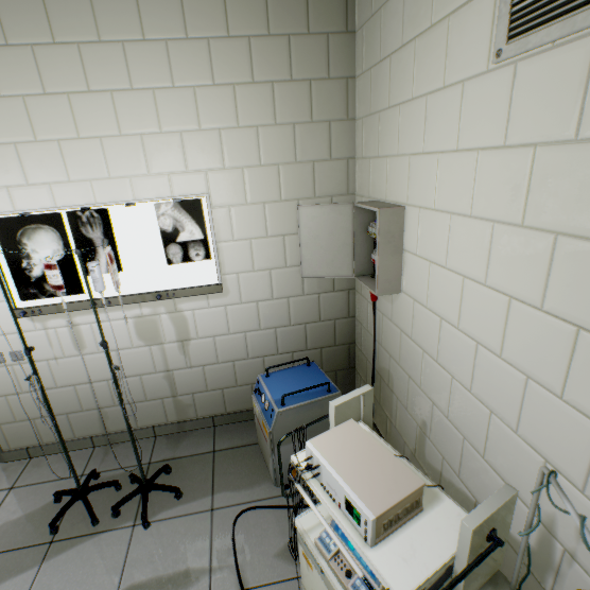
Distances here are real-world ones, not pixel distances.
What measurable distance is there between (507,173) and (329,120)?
146cm

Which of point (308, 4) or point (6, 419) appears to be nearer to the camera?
point (308, 4)

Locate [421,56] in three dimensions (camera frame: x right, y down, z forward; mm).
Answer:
(567, -1075, 1547)

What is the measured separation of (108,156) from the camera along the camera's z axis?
211 centimetres

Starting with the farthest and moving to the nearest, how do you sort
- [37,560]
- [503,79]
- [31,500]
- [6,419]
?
1. [6,419]
2. [31,500]
3. [37,560]
4. [503,79]

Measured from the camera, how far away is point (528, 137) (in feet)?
3.56

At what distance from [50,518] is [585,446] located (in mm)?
2960

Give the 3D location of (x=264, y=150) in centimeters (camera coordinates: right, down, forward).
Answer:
(-21, -99, 230)

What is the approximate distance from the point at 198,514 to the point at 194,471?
0.35 m

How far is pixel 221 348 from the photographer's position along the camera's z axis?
2.74 m

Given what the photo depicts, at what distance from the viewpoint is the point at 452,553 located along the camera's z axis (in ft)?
3.29

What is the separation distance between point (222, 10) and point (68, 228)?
164 centimetres

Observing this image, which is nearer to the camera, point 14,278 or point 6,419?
point 14,278

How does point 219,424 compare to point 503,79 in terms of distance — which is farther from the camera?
point 219,424

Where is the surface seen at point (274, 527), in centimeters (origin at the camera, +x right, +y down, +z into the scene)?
(-13, 144, 212)

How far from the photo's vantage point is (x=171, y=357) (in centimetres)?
268

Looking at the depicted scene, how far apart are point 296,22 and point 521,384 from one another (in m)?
2.31

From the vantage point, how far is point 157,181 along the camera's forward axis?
7.30 feet

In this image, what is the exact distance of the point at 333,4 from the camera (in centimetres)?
209

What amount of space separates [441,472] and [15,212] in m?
2.92

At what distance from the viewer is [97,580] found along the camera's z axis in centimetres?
187

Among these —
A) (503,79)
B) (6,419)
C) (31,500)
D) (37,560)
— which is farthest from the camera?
(6,419)

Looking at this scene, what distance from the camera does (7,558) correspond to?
2.00m
